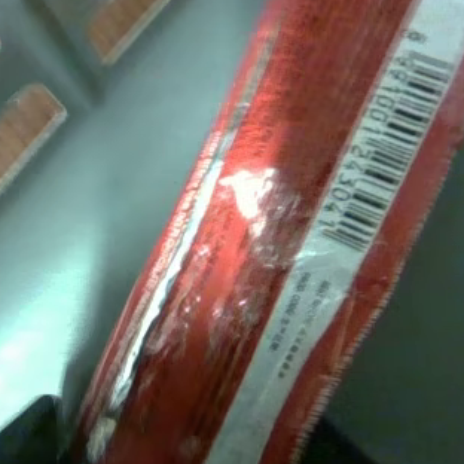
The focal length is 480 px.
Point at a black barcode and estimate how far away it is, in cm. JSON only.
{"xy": [418, 97], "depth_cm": 7.2}
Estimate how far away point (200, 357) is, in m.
0.07
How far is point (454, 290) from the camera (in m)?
0.09
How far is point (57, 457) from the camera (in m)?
0.09
